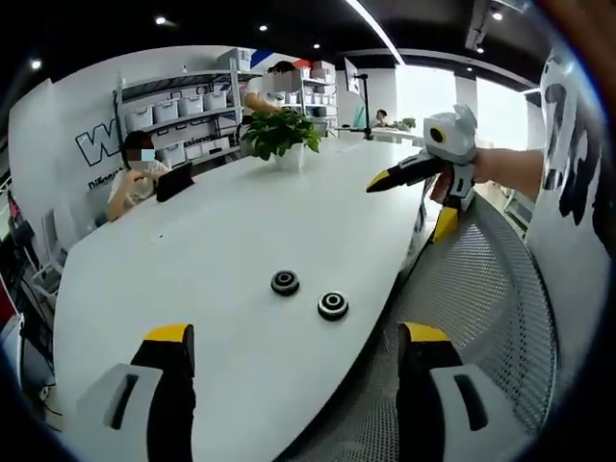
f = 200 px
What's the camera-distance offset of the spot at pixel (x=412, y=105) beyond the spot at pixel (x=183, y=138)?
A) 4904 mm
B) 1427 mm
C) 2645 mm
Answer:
B) 1427 mm
